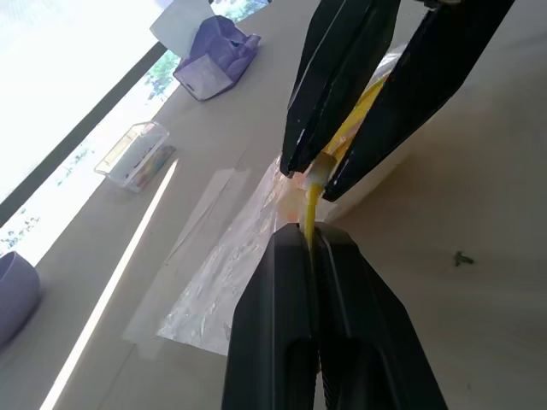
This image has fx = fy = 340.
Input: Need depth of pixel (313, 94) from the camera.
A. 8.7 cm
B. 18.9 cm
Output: A.
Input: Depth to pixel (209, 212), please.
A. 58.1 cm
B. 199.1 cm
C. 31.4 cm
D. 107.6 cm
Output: C.
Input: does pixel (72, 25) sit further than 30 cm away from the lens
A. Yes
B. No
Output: A.
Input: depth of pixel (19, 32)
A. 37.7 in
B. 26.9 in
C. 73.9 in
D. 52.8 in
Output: B.
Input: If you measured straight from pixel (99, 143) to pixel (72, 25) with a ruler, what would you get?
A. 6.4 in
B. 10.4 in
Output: B.
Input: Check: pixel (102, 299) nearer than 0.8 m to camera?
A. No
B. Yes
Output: B.
